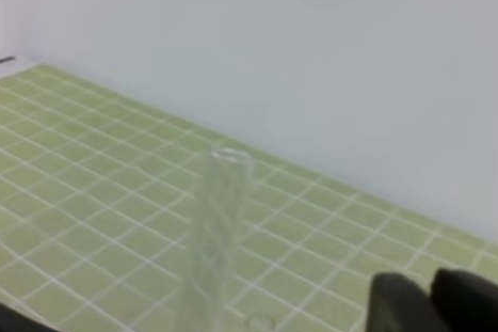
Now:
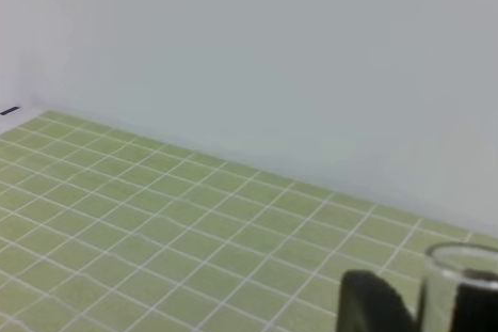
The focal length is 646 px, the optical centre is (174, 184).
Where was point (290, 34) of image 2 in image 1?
[265, 17]
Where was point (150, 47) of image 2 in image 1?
[141, 15]
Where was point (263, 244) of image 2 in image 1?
[219, 200]
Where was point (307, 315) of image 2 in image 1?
[245, 259]
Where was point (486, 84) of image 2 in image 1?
[424, 79]
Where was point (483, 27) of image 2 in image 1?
[426, 28]
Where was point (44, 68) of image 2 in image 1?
[42, 24]
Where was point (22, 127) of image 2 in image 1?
[16, 76]
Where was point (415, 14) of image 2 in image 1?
[371, 11]
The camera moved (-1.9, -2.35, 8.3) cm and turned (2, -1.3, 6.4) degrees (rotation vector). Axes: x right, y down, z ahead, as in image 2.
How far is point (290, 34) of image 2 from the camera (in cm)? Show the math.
In image 1: (265, 17)
Lens distortion: small
Without the rotation = (265, 17) rotated by (-2, 1.3, -6.4) degrees = (261, 30)
Shift in x = 261 − 290 = -29 px
Pixels from centre = 261 − 174 = 87 px
Depth = (focal length × move right − pixels from centre × move ahead) / shift = (646 × (-1.9) − 87 × 8.3) / (-29) = (-1227.4 − 722.1) / (-29) = -1949.5 / (-29) = 67.2 cm
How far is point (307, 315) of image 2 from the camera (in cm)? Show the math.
In image 1: (245, 259)
Lens distortion: small
Without the rotation = (245, 259) rotated by (-2, 1.3, -6.4) degrees = (269, 273)
Shift in y = 273 − 315 = -42 px
Pixels from centre = 273 − 184 = 89 px
Depth = (focal length × move down − pixels from centre × move ahead) / shift = (646 × (-2.35) − 89 × 8.3) / (-42) = (-1518.1 − 738.7) / (-42) = -2256.8 / (-42) = 53.7 cm
